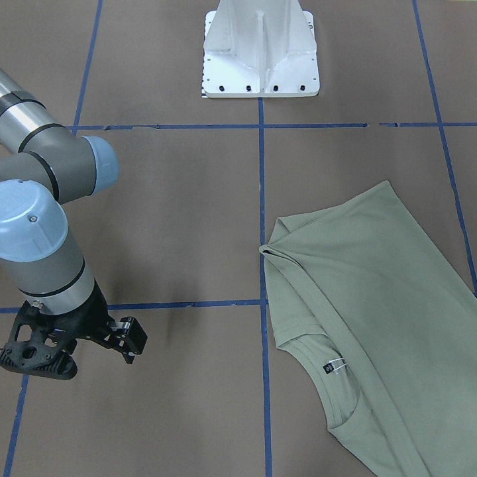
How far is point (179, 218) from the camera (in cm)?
89.5
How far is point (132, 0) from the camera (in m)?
1.13
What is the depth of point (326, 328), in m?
0.80
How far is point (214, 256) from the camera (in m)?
0.87
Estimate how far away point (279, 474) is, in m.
0.72
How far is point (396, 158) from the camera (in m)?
0.98
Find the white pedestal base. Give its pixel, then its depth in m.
(252, 48), 0.976 m
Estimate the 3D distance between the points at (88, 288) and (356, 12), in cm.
97.6
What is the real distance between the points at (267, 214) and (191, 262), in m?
0.18
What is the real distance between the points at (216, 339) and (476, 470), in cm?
46.9
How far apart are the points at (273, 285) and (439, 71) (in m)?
0.67
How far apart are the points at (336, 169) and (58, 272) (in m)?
0.61
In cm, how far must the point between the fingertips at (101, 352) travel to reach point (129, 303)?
14.6
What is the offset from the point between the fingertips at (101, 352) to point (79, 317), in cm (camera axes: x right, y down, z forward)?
3.2, -7.5, -13.7
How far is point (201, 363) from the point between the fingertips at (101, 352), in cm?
16.6
